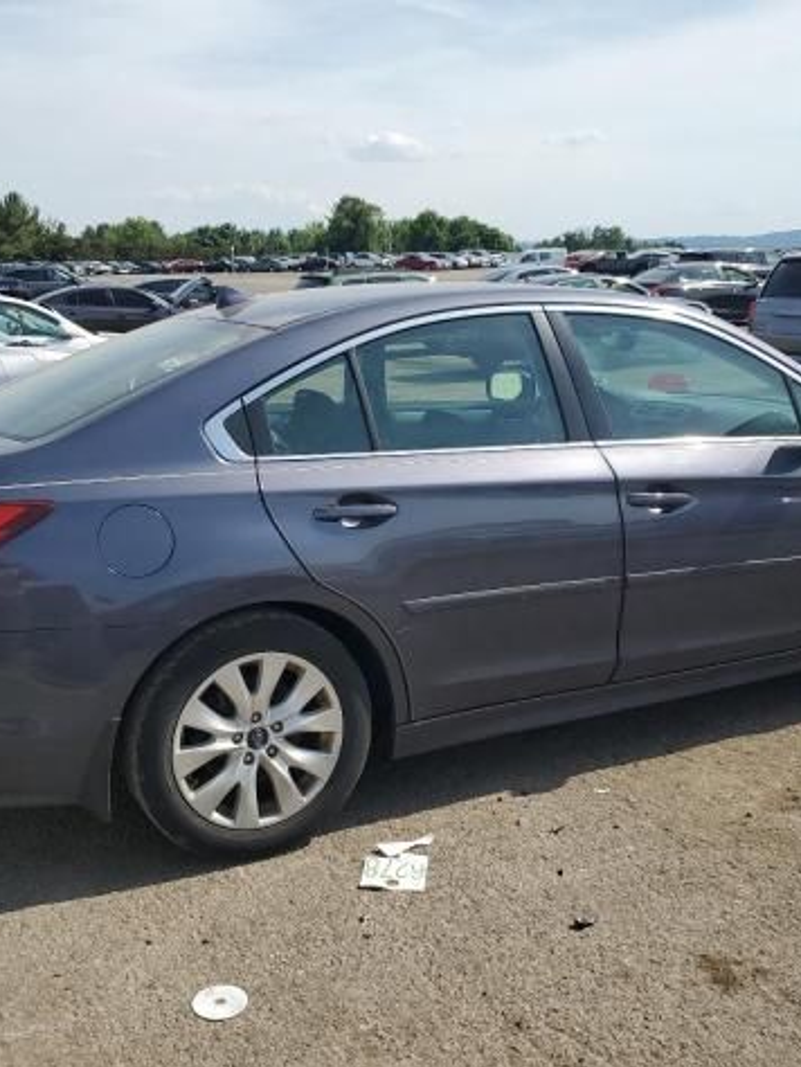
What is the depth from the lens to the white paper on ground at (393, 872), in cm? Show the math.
Opposite edges: (361, 868), (428, 874)
Physical size parallel to the image plane ≈ 19.2 cm
Apparent size = √((428 - 361)² + (874 - 868)²) = 67 px
Focal length ≈ 1220 px
Distance from the camera = focal length · physical size / apparent size = 1220 · 19.2 / 67 = 349.6 cm
